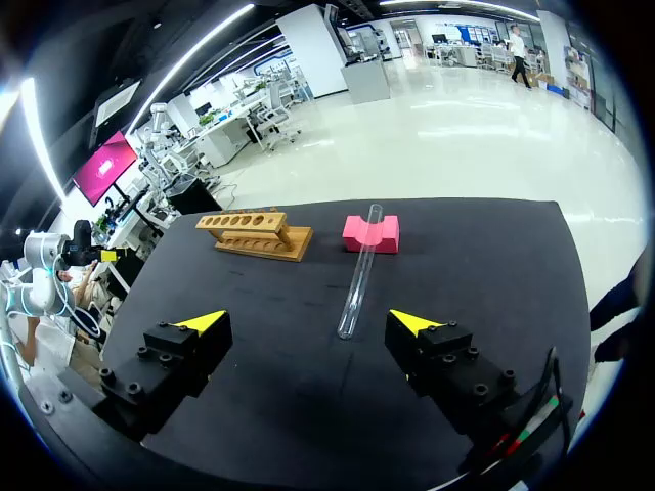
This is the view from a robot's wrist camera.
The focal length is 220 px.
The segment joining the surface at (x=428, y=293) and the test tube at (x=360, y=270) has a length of 10cm.
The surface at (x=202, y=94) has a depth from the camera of 514cm.
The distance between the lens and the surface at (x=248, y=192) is 241cm.
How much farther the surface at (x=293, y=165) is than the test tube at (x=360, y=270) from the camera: 213cm.
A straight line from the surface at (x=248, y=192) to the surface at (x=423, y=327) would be 253cm long.
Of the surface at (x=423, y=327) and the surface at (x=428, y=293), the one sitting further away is the surface at (x=428, y=293).
